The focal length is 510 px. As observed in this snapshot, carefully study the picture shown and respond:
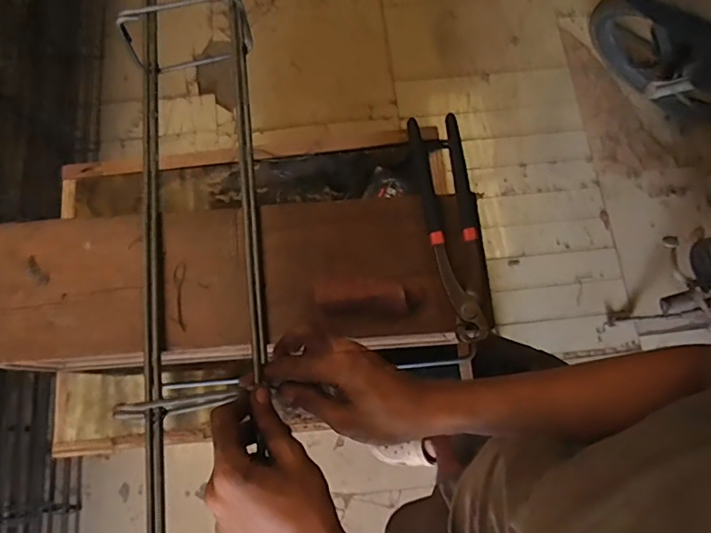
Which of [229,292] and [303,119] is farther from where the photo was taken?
[303,119]

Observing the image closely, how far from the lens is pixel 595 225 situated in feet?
5.37

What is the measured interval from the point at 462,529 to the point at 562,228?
127.5 cm

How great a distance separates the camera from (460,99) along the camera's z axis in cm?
170.7

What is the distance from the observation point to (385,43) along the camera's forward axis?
175.6 centimetres

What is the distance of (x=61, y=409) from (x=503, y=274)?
4.210ft

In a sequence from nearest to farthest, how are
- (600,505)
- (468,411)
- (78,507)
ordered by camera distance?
(600,505)
(468,411)
(78,507)

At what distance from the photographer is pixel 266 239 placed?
470 millimetres

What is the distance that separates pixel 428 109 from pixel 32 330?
4.852ft

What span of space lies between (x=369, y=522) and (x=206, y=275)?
45.76 inches

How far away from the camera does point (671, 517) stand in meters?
0.28

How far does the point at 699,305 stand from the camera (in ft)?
4.58

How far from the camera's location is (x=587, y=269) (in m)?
1.60

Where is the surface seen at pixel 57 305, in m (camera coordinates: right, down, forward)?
(-0.275, 0.036, 0.462)

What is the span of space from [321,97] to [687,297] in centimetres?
124.2

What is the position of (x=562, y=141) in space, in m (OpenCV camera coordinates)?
(0.695, -0.419, 1.713)

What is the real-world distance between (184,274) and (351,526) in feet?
3.80

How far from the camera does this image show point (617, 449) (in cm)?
35.8

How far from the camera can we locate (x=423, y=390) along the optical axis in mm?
395

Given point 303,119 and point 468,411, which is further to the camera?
point 303,119

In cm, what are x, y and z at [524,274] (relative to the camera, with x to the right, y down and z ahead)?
(52.5, 2.5, 158.3)

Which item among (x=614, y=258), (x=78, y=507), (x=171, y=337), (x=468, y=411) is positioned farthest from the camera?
(x=614, y=258)

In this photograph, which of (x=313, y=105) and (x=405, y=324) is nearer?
(x=405, y=324)
